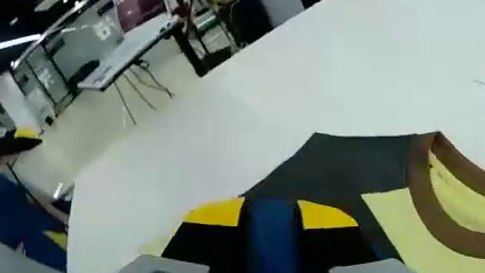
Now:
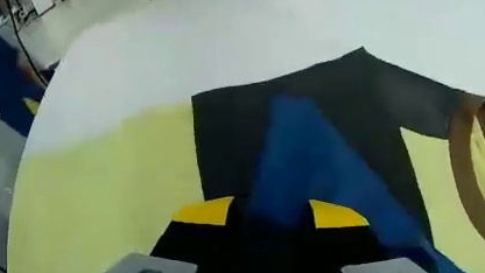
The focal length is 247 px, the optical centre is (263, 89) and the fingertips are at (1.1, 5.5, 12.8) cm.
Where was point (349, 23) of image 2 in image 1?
[303, 102]
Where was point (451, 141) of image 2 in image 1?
[411, 186]
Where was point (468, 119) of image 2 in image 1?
[423, 158]
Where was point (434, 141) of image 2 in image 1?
[394, 194]
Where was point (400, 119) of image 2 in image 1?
[361, 186]
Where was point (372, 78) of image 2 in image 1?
[332, 158]
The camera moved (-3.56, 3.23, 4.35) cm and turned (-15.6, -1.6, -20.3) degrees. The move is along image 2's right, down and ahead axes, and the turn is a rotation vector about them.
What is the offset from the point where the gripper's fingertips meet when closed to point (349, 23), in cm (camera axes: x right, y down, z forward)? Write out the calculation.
Same point in image 1: (303, 102)
Lens distortion: too large to triangulate
Depth ≈ 26.0 cm
Right of the camera ≈ 9.6 cm
Down from the camera ≈ -7.4 cm
Offset = (right, down, depth) − fingertips = (9.6, -7.4, 26.0) − (1.1, 5.5, 12.8) = (8.5, -12.9, 13.2) cm
Would the fingertips close on that exact spot? no
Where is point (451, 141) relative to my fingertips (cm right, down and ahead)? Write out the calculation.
Same point in image 1: (411, 186)
Lens distortion: too large to triangulate
Depth ≈ 13.4 cm
Right of the camera ≈ 13.2 cm
Down from the camera ≈ 3.7 cm
Offset = (right, down, depth) − fingertips = (13.2, 3.7, 13.4) − (1.1, 5.5, 12.8) = (12.1, -1.8, 0.6) cm
Would the fingertips close on that exact spot? no
